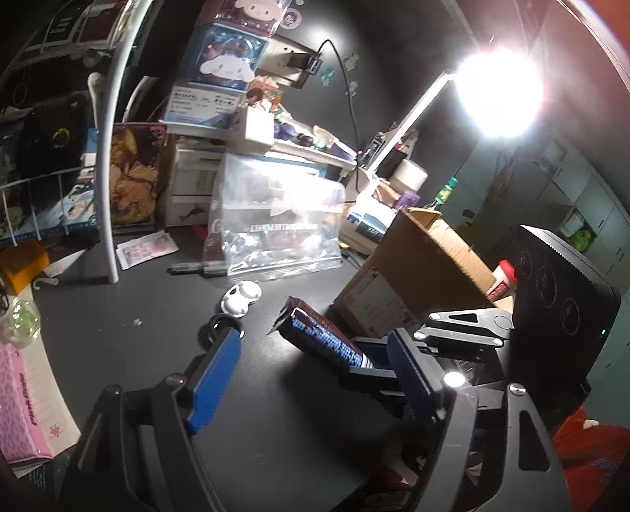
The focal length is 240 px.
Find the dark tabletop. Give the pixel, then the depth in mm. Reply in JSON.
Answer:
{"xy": [158, 347], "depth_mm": 195}

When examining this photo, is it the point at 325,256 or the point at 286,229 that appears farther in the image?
the point at 325,256

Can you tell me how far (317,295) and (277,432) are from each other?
0.683ft

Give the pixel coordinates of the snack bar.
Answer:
[315, 331]

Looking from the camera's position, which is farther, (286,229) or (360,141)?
(360,141)

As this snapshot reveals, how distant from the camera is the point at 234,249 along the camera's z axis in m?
0.29

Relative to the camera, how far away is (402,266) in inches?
10.14

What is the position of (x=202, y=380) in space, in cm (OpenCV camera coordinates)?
(-4.4, 4.5, 8.1)

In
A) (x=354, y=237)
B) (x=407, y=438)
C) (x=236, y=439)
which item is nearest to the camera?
(x=236, y=439)

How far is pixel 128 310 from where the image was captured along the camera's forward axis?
20.1 centimetres

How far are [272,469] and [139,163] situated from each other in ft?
1.19

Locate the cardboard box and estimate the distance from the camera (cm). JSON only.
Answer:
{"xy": [414, 276], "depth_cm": 24.8}

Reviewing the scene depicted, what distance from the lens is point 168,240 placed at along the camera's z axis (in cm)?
29.2

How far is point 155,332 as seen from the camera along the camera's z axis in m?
0.20

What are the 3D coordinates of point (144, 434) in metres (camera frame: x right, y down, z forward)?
(-0.145, 0.144, 0.129)

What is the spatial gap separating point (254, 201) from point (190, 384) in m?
0.26

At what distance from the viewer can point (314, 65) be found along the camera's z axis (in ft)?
1.09

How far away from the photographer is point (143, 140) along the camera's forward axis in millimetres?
201

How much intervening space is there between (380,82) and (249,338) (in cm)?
64.5

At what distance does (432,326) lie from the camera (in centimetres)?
16.9
